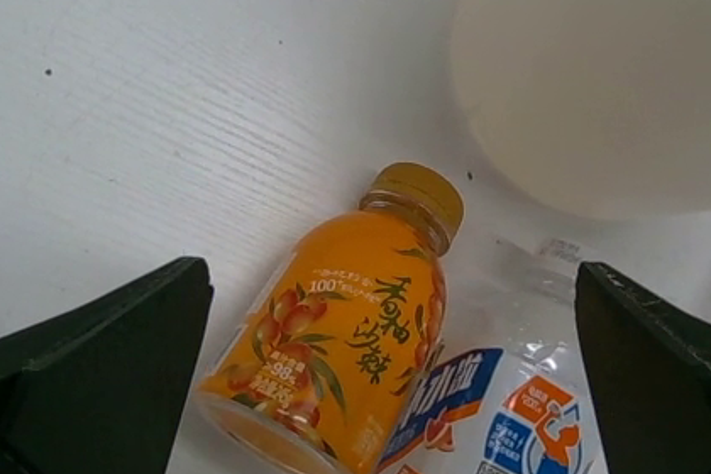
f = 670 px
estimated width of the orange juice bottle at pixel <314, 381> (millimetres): 59
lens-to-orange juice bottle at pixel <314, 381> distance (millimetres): 198
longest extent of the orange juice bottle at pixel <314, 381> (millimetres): 119
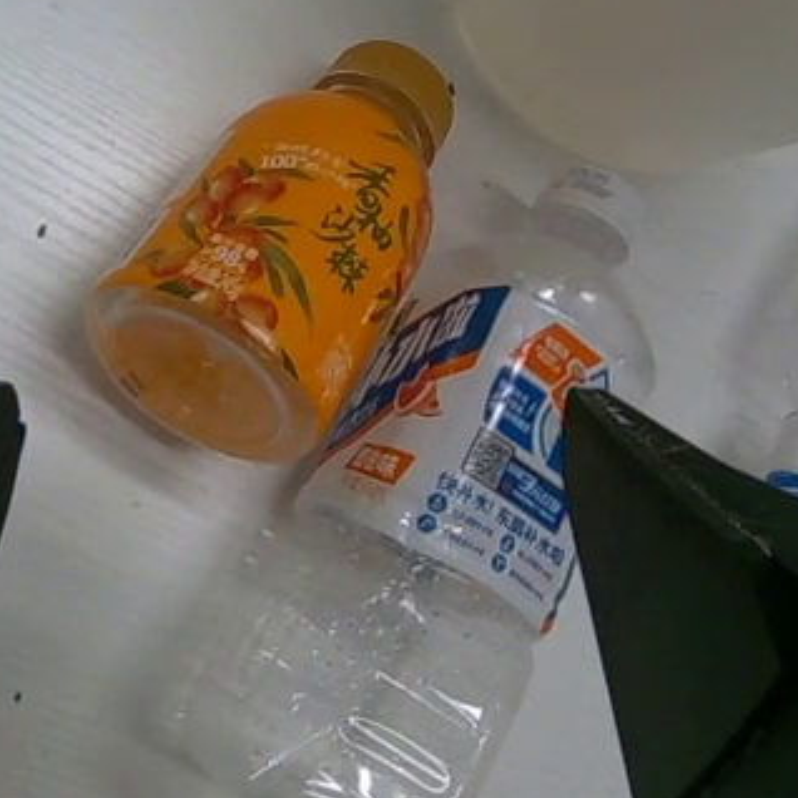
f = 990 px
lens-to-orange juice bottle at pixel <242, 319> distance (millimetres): 205
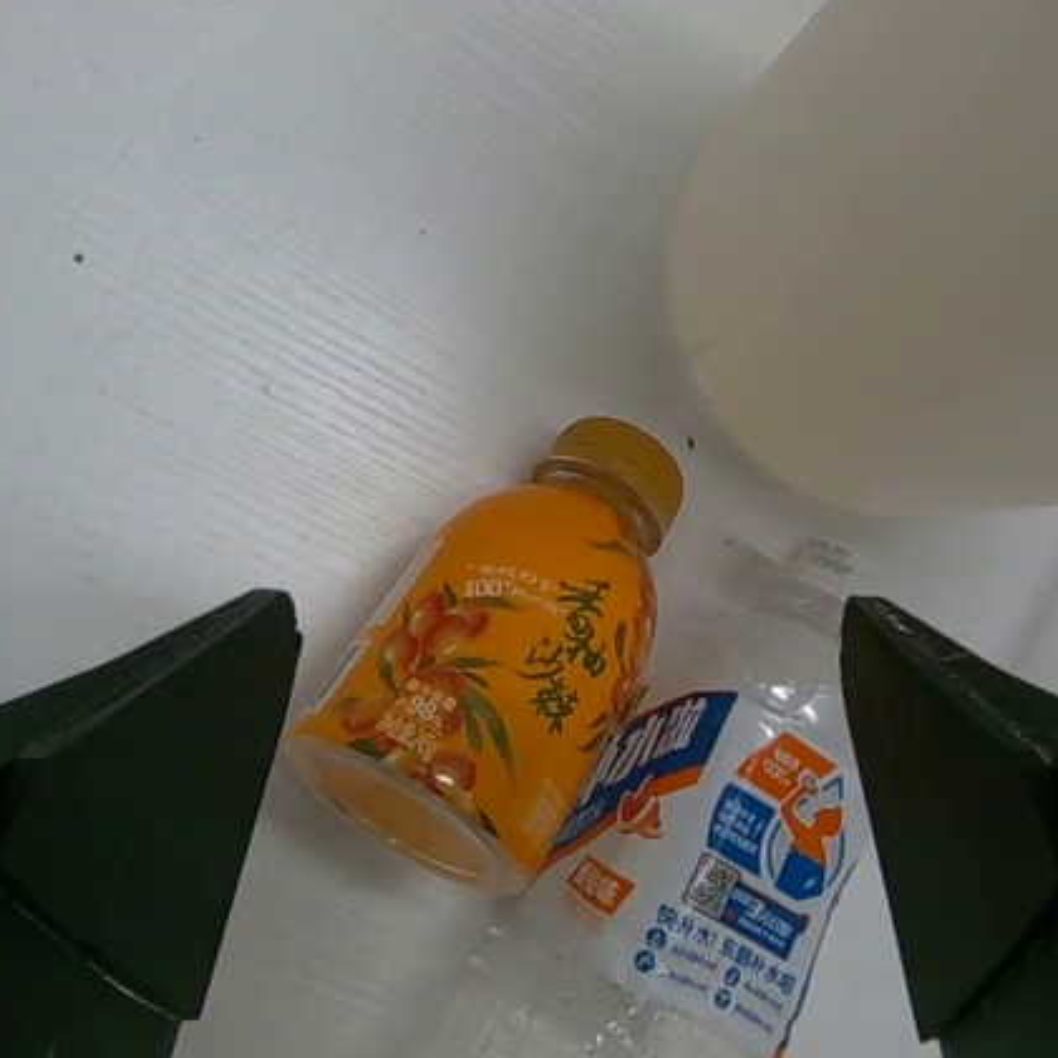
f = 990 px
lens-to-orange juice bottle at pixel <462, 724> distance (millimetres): 201
